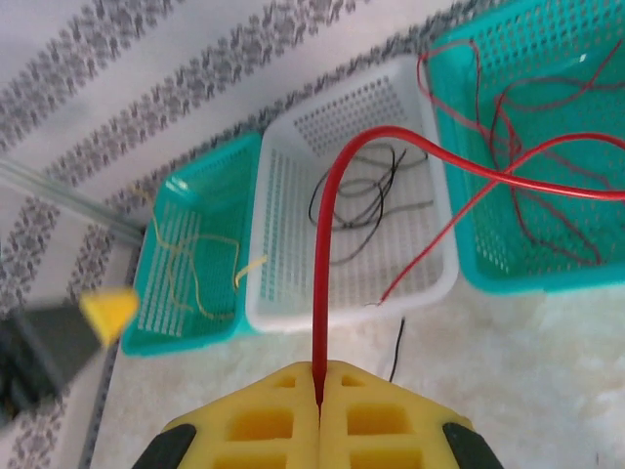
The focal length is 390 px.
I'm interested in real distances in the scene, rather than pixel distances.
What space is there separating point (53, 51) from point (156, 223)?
0.305 m

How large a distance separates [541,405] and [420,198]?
0.275 meters

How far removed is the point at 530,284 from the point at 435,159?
0.167 meters

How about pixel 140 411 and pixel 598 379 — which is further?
pixel 140 411

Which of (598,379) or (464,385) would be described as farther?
(464,385)

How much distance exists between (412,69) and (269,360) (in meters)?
0.448

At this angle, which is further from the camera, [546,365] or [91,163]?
[91,163]

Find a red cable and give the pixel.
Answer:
[325,244]

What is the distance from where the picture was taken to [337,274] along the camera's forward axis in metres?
0.549

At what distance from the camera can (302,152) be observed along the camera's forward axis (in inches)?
25.34

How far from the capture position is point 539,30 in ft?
1.506

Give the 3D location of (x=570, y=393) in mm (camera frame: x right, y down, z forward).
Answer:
(240, 144, 353)

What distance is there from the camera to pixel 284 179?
60.7cm

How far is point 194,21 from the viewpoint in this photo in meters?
0.526

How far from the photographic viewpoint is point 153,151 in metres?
0.751

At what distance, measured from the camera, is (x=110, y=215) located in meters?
0.920

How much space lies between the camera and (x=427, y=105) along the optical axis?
0.453 m

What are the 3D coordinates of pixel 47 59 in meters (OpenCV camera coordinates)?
(-0.402, -0.272, 0.576)
